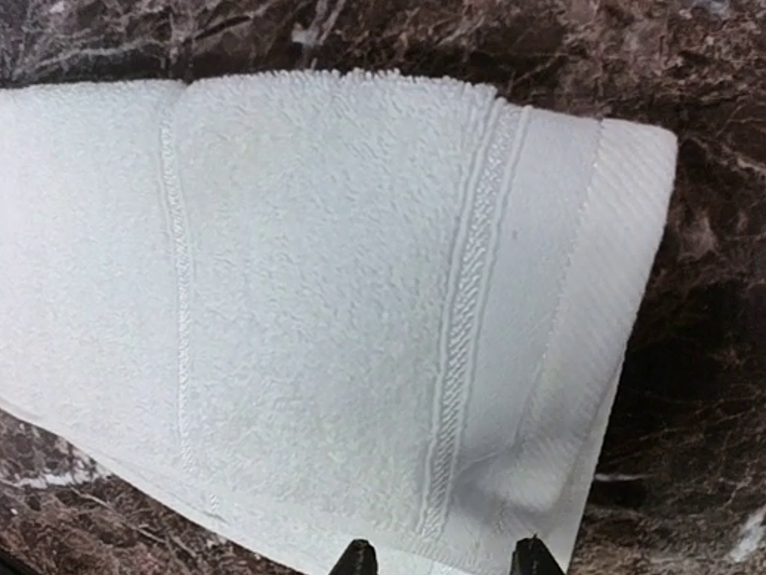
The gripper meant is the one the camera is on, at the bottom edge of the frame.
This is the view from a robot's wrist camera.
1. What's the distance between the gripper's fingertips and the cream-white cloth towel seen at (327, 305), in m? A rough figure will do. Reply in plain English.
From the end effector fingertips to the cream-white cloth towel seen at (327, 305) it is 0.06 meters.
